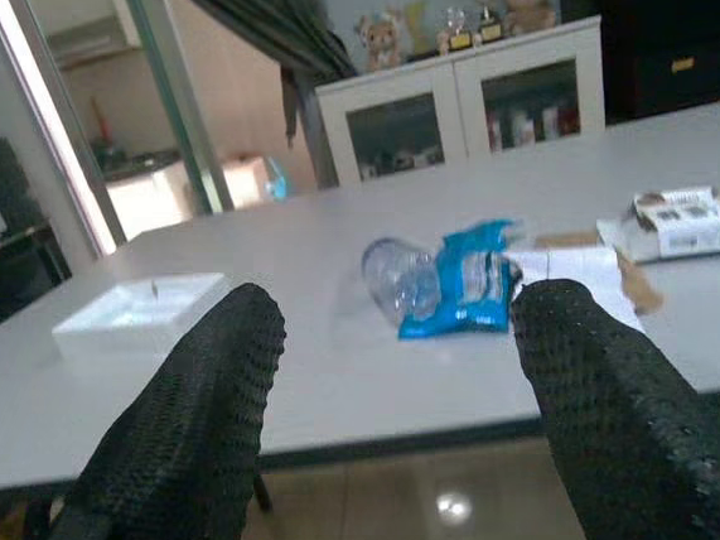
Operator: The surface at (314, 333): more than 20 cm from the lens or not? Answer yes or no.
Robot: yes
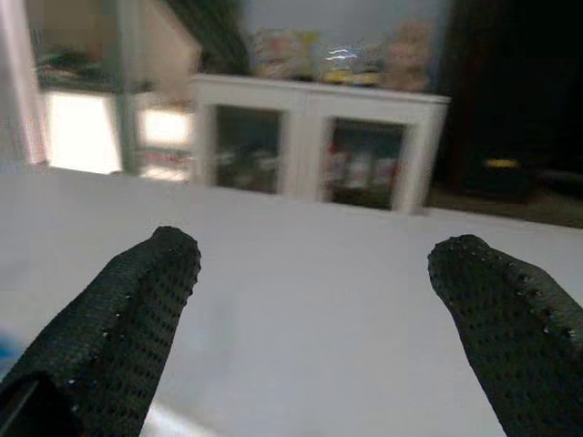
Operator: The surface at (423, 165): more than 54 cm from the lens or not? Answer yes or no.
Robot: yes
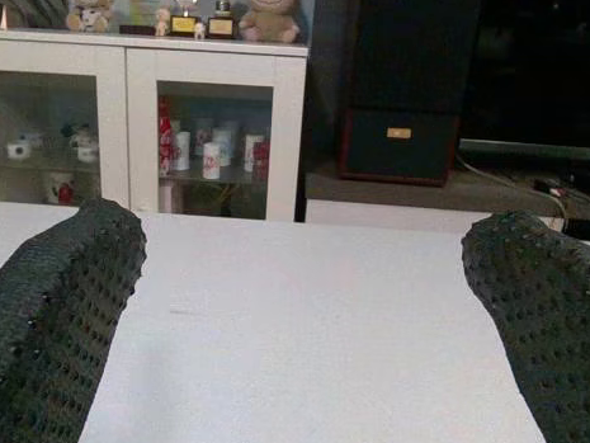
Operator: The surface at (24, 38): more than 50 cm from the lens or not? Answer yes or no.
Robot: yes
